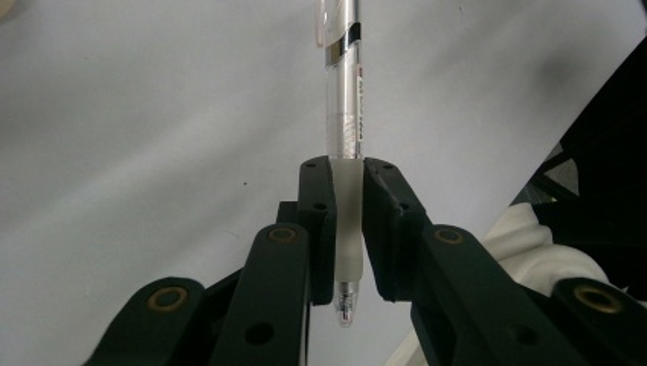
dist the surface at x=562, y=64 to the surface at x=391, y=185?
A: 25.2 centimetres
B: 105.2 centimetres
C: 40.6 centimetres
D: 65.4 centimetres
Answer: A: 25.2 centimetres
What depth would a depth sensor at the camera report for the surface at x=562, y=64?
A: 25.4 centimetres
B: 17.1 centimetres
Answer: A: 25.4 centimetres
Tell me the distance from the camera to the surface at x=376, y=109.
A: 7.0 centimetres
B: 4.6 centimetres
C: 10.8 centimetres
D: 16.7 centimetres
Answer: D: 16.7 centimetres
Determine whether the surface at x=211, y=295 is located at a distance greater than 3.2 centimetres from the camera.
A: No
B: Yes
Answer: B: Yes
